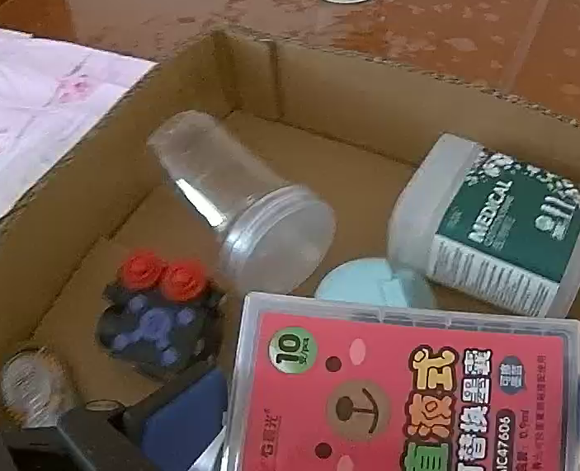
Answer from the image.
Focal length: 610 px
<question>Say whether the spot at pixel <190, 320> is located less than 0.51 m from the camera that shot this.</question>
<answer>Yep.</answer>
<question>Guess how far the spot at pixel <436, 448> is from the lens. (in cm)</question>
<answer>12.2</answer>
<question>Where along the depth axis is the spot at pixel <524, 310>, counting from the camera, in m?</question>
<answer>0.235</answer>
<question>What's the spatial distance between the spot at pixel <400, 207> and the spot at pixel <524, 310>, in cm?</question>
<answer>6.7</answer>
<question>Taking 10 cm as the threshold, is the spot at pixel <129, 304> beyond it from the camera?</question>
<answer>Yep.</answer>
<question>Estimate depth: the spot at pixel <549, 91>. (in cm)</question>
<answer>36.8</answer>
